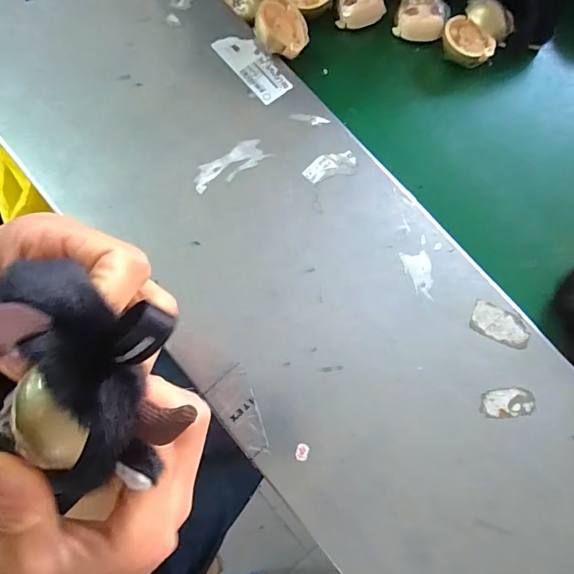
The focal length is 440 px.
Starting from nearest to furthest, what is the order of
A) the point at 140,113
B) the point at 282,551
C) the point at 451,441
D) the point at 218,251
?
the point at 451,441 < the point at 218,251 < the point at 140,113 < the point at 282,551

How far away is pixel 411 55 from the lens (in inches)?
17.71

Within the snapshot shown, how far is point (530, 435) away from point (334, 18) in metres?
0.419

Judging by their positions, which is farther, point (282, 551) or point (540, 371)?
point (282, 551)

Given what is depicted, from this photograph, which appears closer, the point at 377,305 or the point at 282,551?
the point at 377,305

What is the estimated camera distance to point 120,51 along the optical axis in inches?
16.09

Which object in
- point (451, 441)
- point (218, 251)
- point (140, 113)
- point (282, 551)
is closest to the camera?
point (451, 441)

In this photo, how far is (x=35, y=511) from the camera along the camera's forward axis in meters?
0.155

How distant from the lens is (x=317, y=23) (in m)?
0.445

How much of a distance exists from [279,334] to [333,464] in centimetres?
10.6

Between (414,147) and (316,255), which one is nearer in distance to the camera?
(316,255)

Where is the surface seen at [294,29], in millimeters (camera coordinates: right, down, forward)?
(7, -233, 420)

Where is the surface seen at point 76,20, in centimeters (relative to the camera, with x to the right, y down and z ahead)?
(-19.0, -23.9, 41.7)

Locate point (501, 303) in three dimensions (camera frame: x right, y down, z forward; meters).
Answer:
(0.174, 0.014, 0.357)

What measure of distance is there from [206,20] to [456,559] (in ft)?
1.642

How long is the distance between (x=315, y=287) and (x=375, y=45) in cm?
26.1

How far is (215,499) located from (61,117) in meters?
0.387

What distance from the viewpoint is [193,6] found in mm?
430

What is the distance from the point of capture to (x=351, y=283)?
1.177 ft

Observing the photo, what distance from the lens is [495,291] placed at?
1.179 feet

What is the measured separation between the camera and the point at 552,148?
1.419 feet

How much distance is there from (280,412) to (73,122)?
0.307 meters

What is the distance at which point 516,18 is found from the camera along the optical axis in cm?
43.7
